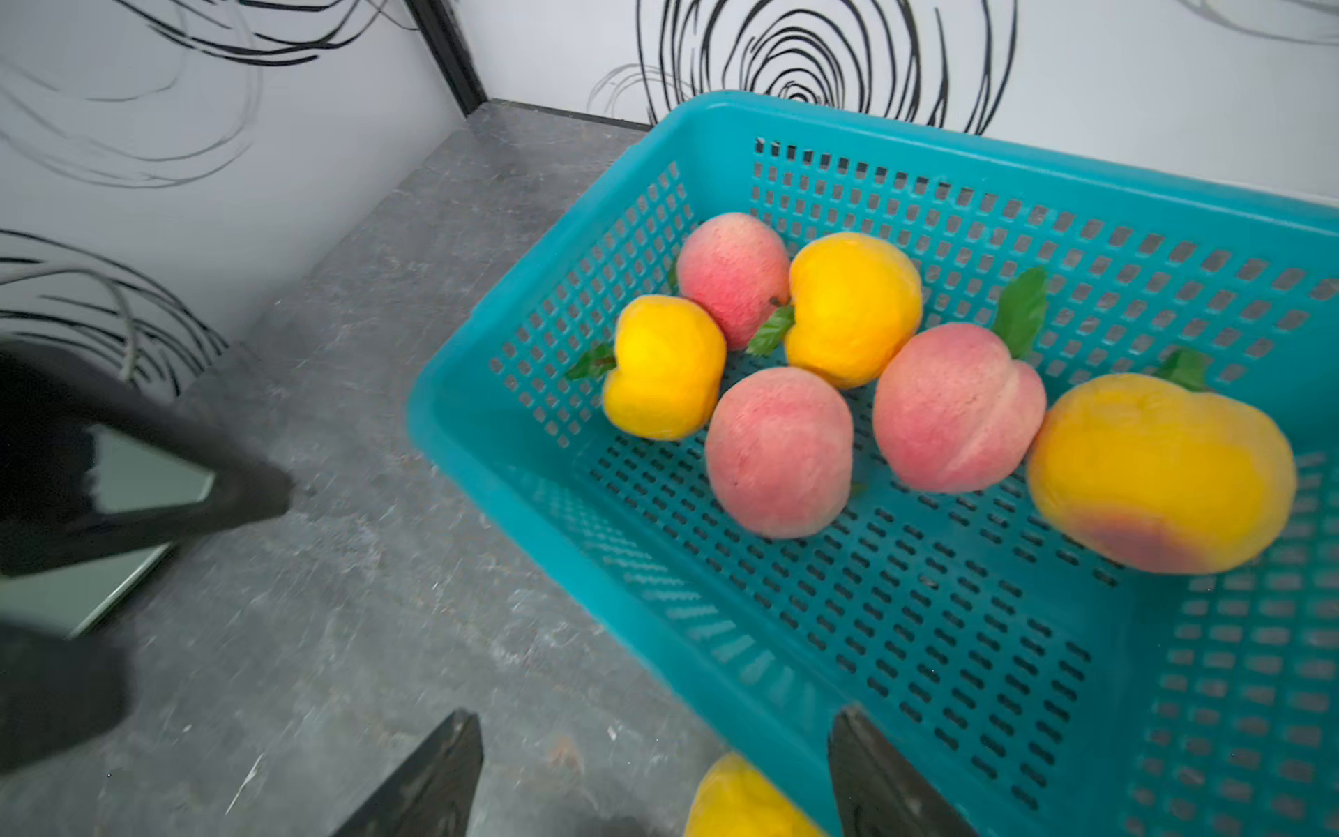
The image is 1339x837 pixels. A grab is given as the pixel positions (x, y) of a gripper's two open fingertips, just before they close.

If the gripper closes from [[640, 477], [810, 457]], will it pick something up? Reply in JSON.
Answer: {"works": false, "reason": "finger_hits_object"}

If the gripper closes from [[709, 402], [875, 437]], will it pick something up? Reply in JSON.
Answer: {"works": false, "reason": "blocked"}

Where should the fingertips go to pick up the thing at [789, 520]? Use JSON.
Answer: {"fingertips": [[689, 456], [872, 463]]}

